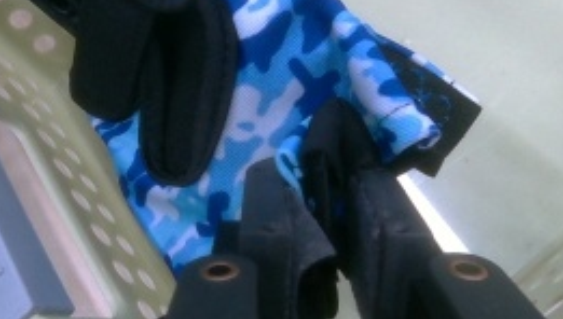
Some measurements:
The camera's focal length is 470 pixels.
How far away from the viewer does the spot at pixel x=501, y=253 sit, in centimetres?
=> 16.2cm
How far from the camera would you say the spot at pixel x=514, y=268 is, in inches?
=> 6.2in
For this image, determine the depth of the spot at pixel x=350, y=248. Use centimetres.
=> 8.7cm
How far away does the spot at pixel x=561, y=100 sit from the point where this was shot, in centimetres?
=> 18.0cm
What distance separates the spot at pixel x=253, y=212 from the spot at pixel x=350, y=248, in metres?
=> 0.021m
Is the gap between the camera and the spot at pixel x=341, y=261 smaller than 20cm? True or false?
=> true
